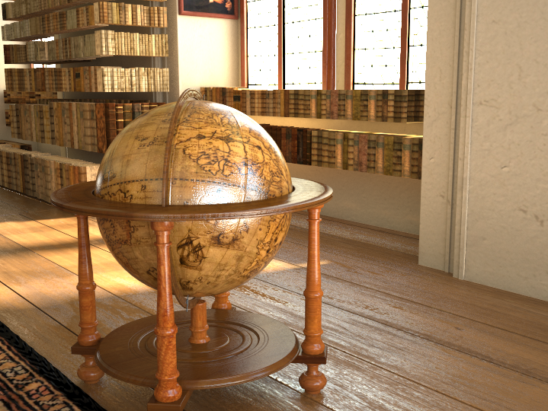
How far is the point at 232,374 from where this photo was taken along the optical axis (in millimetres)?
2879

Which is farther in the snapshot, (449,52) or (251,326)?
(449,52)

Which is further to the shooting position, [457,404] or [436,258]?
[436,258]

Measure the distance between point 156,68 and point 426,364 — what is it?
5.66 metres

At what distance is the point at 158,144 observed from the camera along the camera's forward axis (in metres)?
2.78

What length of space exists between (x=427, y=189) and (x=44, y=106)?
6.09 meters

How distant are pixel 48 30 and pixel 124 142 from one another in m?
6.79

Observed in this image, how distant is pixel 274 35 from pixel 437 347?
5326 millimetres

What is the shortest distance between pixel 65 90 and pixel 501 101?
19.3ft

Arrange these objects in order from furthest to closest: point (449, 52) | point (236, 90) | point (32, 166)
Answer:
point (32, 166), point (236, 90), point (449, 52)

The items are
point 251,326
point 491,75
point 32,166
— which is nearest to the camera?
point 251,326

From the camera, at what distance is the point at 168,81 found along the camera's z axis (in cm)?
826

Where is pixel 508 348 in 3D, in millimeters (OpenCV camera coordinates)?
(1320, 808, 3760)

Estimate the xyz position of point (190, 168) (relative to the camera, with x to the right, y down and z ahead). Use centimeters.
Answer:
(-34, -15, 273)

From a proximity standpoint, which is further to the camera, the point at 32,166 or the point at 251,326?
the point at 32,166

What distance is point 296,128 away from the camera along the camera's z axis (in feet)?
23.9

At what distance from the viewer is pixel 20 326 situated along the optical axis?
418 cm

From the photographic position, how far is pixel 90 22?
7.92m

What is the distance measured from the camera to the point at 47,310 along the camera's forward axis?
4.49 m

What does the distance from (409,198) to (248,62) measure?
3059 millimetres

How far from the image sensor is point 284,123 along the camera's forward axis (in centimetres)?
824

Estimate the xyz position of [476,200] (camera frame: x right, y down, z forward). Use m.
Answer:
(1.50, -0.04, 4.98)

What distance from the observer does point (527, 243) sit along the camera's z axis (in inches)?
185
